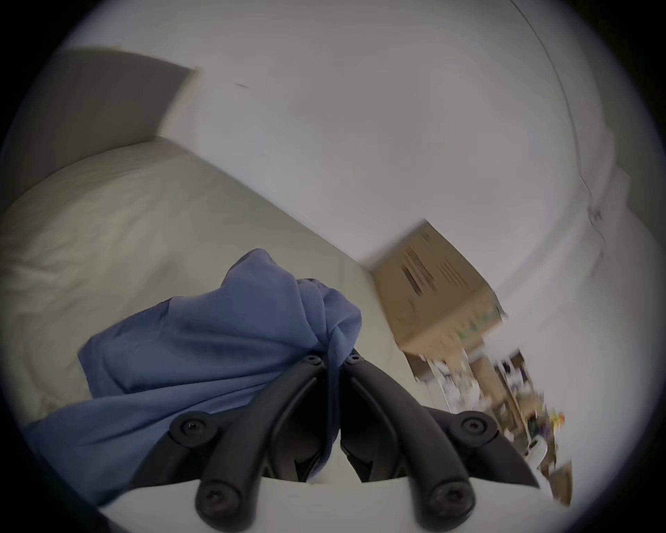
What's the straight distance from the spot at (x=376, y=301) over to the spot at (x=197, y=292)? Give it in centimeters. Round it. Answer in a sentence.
The spot at (x=376, y=301) and the spot at (x=197, y=292) are 85 cm apart.
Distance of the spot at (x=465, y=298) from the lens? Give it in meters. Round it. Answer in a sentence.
The spot at (x=465, y=298) has a depth from the camera of 0.70 m.
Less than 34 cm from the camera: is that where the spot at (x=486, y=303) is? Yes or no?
No.
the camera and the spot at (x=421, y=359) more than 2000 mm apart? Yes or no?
No.
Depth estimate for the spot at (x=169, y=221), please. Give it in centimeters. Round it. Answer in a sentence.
The spot at (x=169, y=221) sits 40 cm from the camera.
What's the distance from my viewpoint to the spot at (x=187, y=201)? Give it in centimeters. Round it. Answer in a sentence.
Looking through the camera, the spot at (x=187, y=201) is about 50 cm away.
